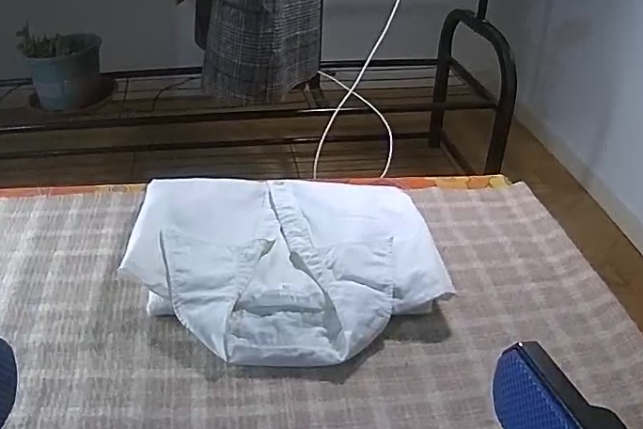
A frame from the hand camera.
### Find the white shirt and give the pixel.
(289, 269)

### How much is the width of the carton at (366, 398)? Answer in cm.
I don't see the carton anywhere in the frame.

